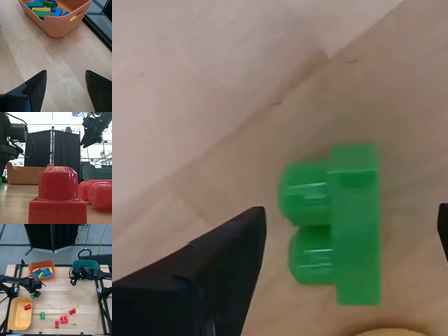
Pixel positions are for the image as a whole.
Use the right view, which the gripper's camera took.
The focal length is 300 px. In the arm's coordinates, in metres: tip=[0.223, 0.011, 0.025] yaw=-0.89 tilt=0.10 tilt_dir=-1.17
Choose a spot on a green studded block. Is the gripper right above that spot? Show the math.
Green studded block: pixel (336, 224)
Spot straight below the gripper: (347, 220)
Gap right in the image ≈ -0.003 m
Gap up in the image ≈ -0.001 m
Image right, in the arm's axes = (cos(yaw), sin(yaw)) = (cos(-0.89), sin(-0.89)) = (0.629, -0.777)
Image up, in the arm's axes = (-sin(yaw), cos(yaw)) = (0.777, 0.629)
Move = gap right × image right + gap up × image up = -0.003 × (0.629, -0.777) + (-0.001) × (0.777, 0.629) = (-0.003, 0.002) m
Target = tip + move = (0.223, 0.011) + (-0.003, 0.002) = (0.220, 0.013) m
Length of the move = √((-0.003)² + 0.002²) = 0.004 m
Lined up (within 0.02 m)? 0.004 < 0.02, so yes
